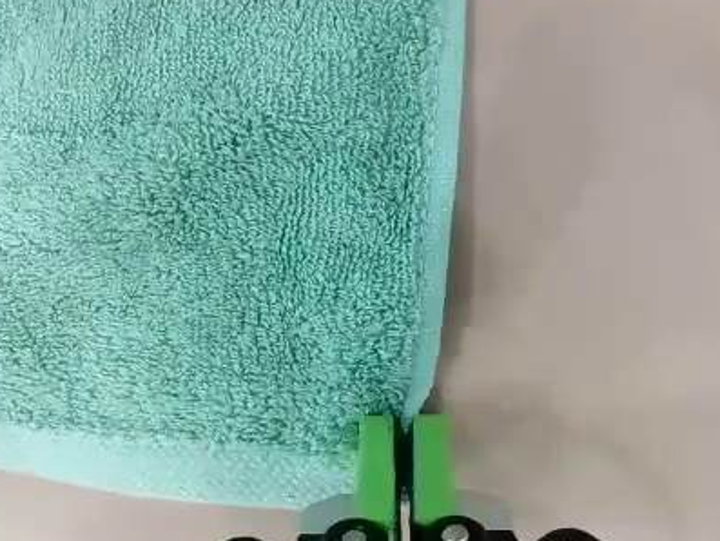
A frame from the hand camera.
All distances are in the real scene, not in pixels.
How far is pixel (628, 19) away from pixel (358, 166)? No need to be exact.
approx. 3 inches
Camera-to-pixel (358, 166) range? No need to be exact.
approx. 6 inches
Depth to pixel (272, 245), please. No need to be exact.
approx. 6 inches
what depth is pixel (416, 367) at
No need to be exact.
approx. 6 inches
